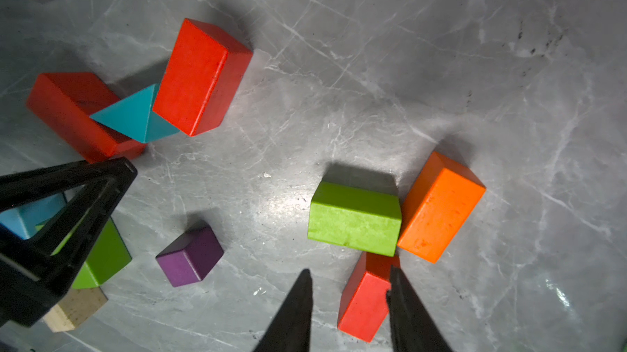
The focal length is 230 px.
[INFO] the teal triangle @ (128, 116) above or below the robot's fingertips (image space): above
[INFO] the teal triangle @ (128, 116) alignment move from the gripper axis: left by 13.8 cm, up by 3.8 cm
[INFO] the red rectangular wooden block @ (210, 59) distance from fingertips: 13.2 cm
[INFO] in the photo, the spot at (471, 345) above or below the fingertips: below
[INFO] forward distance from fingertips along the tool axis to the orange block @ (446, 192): 5.5 cm
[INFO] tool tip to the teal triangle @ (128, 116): 16.4 cm
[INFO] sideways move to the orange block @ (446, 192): right by 6.4 cm
